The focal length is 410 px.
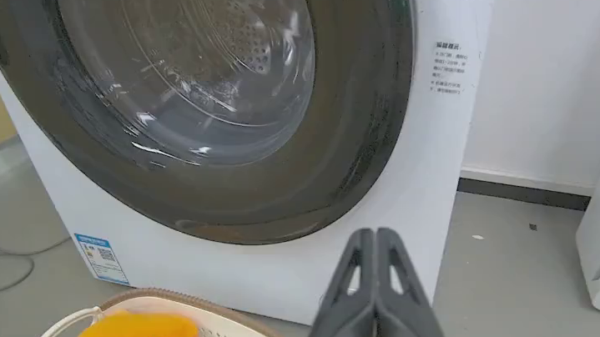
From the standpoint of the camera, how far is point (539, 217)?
90.0 cm

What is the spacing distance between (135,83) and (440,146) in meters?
0.39

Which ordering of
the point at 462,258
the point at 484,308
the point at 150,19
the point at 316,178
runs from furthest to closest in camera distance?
the point at 462,258
the point at 484,308
the point at 150,19
the point at 316,178

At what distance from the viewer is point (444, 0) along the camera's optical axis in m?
0.35

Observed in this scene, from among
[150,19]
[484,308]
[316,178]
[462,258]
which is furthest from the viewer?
[462,258]

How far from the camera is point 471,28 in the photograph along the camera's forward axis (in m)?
0.35

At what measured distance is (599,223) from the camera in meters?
0.69

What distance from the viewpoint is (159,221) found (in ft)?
1.93

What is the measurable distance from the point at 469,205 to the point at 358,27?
29.06 inches

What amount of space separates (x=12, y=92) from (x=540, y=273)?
92.6cm

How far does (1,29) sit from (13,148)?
889 mm

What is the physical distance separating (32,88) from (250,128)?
25.8 cm

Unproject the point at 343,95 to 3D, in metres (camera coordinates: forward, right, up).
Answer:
(0.394, 0.041, 0.068)

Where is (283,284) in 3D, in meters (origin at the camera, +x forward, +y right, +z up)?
(0.628, -0.026, -0.180)

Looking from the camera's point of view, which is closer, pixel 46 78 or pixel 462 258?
pixel 46 78

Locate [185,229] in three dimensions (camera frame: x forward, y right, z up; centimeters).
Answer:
(57.6, -15.2, -8.4)

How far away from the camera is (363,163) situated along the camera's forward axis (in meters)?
0.41

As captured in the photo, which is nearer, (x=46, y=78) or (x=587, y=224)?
(x=46, y=78)

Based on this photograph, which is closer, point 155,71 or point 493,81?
point 155,71

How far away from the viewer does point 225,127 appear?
1.828ft

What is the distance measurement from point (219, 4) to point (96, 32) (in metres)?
0.17

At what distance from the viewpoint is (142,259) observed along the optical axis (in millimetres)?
714

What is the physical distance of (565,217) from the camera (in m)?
0.89
